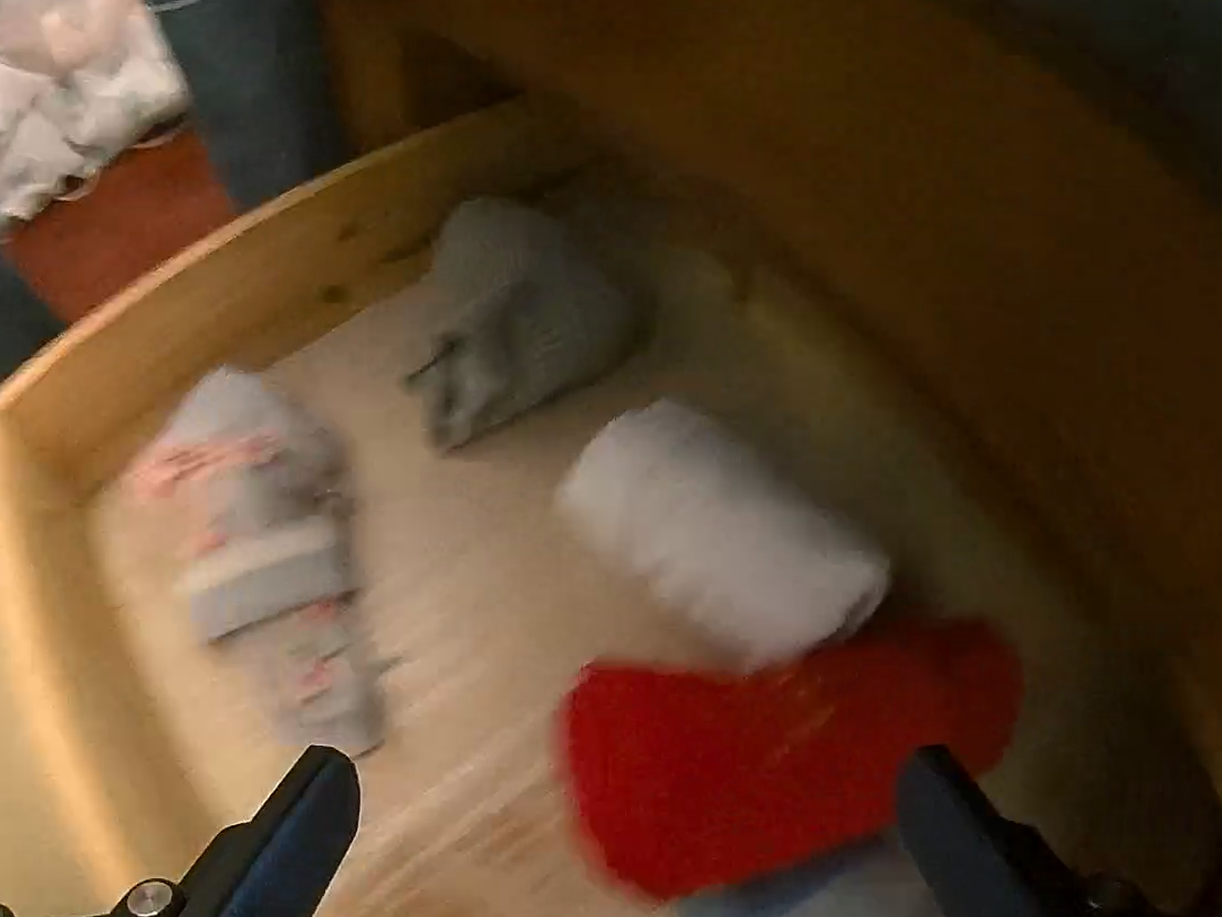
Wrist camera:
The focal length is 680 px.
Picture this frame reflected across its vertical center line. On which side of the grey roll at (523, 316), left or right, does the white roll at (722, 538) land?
Left
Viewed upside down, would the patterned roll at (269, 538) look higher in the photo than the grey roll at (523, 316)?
Yes
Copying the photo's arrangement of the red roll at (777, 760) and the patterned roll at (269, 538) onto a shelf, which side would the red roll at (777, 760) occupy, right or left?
Right
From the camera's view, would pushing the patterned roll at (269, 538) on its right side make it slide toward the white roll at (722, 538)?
No
